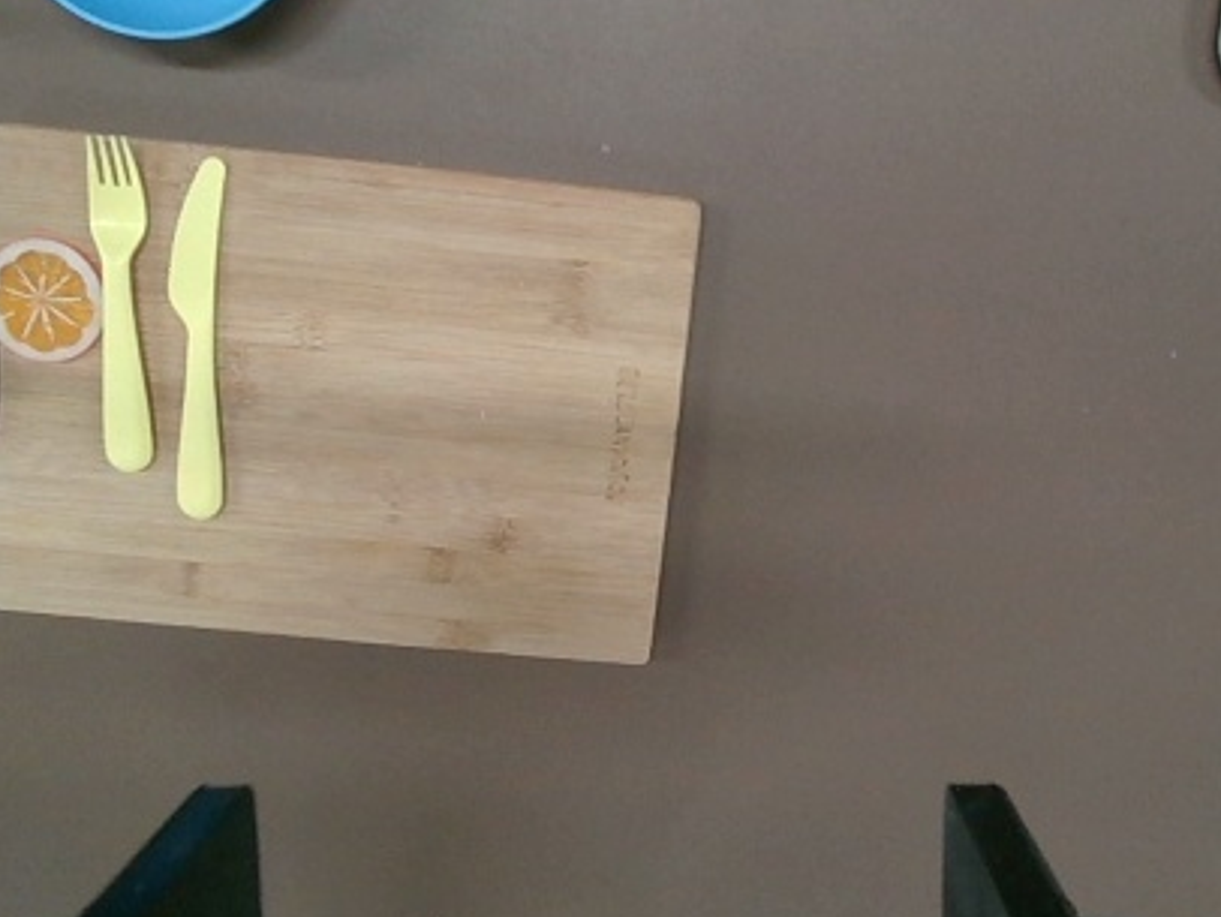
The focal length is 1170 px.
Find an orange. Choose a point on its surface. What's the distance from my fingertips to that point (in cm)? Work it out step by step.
Where the fingertips would meet: pixel (604, 811), depth ≈ 16.4 cm
Orange: pixel (37, 284), depth ≈ 54.0 cm
Ahead = object depth − fingertip depth = 54.0 − 16.4 = 37.6 cm
Right of the fingertips ≈ -28.8 cm
Down from the fingertips ≈ -10.3 cm
Straight-line distance = √(ahead² + right² + down²) = √(37.6² + (-28.8)² + (-10.3)²) = 48.5 cm
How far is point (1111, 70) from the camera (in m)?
0.567
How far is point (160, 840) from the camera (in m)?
0.133
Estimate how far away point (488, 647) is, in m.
0.591
